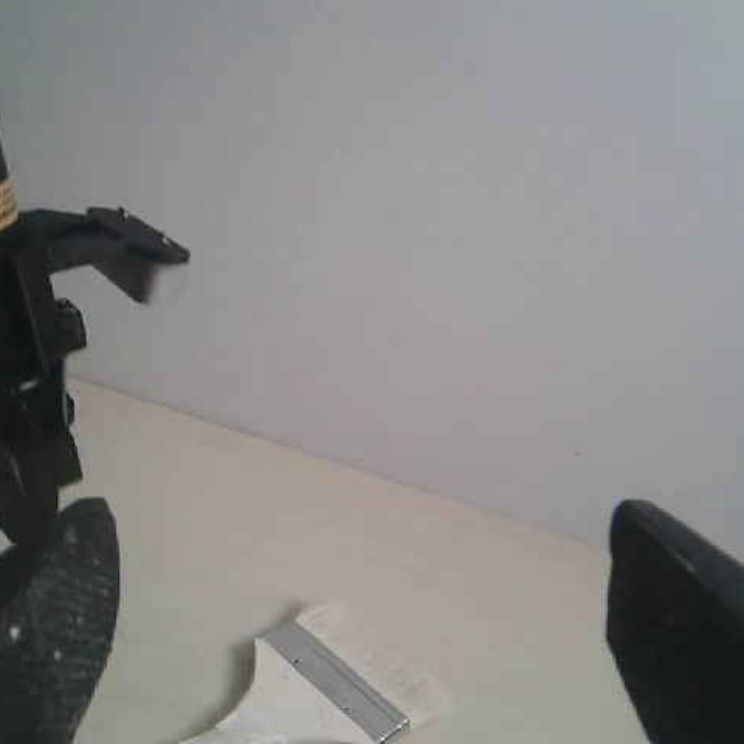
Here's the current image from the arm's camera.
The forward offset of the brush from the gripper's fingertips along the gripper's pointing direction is 25 cm.
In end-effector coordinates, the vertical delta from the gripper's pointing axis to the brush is 27 cm down.
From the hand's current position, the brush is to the left.
